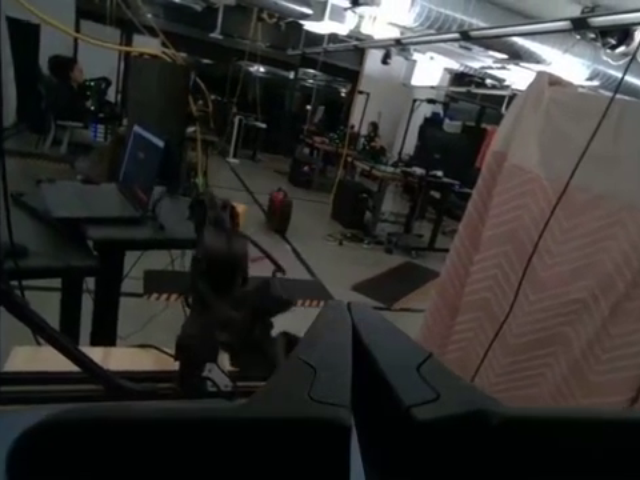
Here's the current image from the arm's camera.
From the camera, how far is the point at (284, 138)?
606 cm
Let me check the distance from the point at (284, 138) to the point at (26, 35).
324 cm
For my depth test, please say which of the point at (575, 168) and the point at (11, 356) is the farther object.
the point at (575, 168)
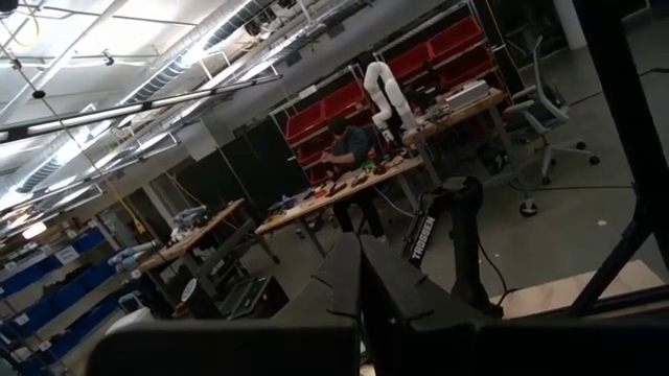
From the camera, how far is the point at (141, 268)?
343 cm
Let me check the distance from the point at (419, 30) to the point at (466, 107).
166 cm
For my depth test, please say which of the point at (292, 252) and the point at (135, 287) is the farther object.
the point at (292, 252)
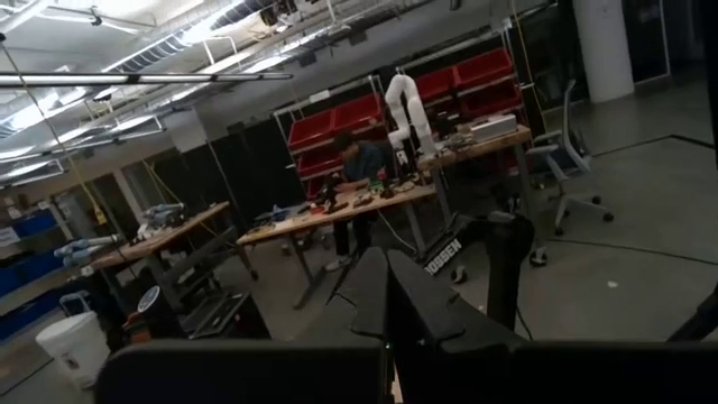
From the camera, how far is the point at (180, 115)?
517 cm
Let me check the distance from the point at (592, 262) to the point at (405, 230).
159 cm
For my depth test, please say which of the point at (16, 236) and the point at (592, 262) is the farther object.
the point at (16, 236)
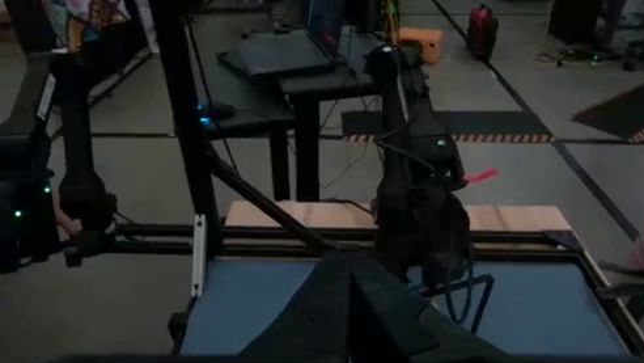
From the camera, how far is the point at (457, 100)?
350 cm
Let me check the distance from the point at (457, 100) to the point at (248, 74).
258 cm
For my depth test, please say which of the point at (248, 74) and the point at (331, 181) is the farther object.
the point at (331, 181)
